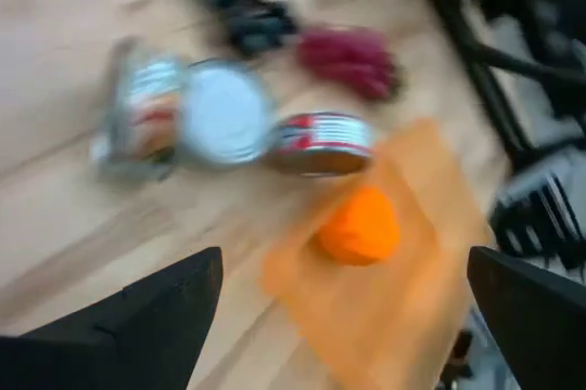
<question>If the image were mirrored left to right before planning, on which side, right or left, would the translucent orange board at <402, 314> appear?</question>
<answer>Left.</answer>
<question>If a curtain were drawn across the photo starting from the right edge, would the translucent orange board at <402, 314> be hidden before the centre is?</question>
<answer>Yes.</answer>
